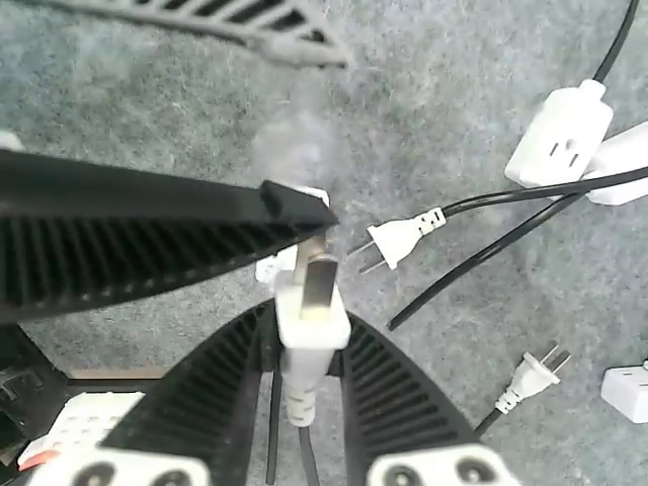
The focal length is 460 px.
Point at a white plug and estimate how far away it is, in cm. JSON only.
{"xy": [561, 141], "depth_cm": 22.4}
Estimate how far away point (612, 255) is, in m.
0.265
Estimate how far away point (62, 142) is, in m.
0.216
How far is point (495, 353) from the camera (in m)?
0.271
